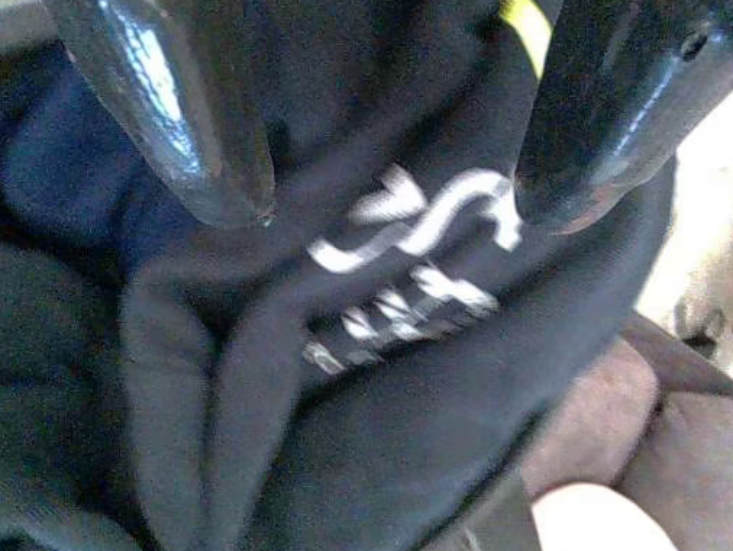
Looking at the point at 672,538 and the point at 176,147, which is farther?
the point at 672,538

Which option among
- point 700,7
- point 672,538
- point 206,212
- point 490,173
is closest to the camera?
point 700,7

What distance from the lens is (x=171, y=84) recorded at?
63mm

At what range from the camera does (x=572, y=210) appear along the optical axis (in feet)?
0.289

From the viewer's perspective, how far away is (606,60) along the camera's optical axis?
0.224 ft

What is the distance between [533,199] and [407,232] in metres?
0.037

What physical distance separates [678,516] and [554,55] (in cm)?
97.4

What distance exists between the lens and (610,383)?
2.806 feet

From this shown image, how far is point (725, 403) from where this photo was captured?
0.848 metres

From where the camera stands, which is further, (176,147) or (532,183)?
(532,183)

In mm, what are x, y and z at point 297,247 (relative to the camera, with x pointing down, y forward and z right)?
(-7, 134, -16)

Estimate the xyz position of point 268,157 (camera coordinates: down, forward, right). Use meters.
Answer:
(-0.020, 0.096, -0.016)

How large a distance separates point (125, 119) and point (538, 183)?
2.43 inches

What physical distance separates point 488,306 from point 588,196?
8.0 centimetres

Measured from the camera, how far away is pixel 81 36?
0.191 feet

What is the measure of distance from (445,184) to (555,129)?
3.8 centimetres

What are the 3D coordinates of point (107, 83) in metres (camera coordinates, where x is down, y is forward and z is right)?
(-0.021, 0.062, -0.028)

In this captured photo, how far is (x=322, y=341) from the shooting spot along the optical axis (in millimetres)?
149

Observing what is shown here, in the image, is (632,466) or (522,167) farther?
(632,466)

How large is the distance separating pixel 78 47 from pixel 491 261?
11.1 centimetres

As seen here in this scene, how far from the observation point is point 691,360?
936 mm

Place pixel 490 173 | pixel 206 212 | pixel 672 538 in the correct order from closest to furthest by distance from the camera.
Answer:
pixel 206 212, pixel 490 173, pixel 672 538

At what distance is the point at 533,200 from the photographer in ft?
0.313
